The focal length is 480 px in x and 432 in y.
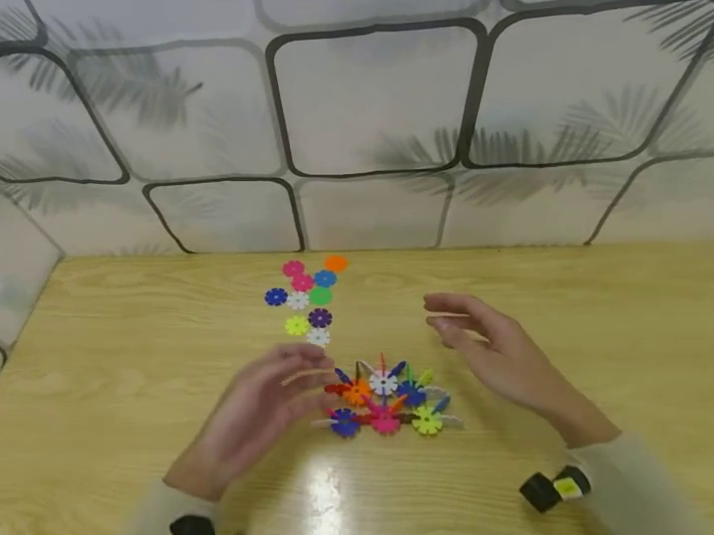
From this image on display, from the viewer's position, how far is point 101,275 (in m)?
0.686

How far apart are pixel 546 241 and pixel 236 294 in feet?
1.449

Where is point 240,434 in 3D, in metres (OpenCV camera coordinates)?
(-0.100, 0.159, 0.415)

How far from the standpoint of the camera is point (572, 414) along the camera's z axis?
0.446 metres

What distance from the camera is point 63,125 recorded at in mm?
477

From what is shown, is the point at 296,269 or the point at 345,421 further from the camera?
the point at 296,269

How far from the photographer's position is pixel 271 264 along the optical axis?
711 millimetres

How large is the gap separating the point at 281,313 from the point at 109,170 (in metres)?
0.303

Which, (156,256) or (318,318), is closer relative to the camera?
(318,318)

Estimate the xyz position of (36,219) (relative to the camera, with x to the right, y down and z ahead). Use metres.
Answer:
(-0.453, -0.074, 0.623)

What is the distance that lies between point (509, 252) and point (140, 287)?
53.5 centimetres

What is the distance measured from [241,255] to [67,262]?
276mm

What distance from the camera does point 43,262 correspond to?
66.6 centimetres

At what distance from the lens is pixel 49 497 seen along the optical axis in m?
0.504

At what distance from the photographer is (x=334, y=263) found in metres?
0.703

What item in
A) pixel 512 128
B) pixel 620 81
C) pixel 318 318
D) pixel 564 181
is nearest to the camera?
pixel 620 81

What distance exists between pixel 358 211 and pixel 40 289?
487 millimetres

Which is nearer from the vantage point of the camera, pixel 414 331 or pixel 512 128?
pixel 512 128

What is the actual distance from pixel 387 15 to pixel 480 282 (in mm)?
406

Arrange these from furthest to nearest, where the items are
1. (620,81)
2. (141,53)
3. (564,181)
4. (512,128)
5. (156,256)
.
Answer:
(156,256), (564,181), (512,128), (620,81), (141,53)

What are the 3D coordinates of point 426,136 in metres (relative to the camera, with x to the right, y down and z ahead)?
(0.072, -0.154, 0.507)

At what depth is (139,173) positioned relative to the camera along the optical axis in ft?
1.779

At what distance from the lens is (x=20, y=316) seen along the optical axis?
0.625 meters
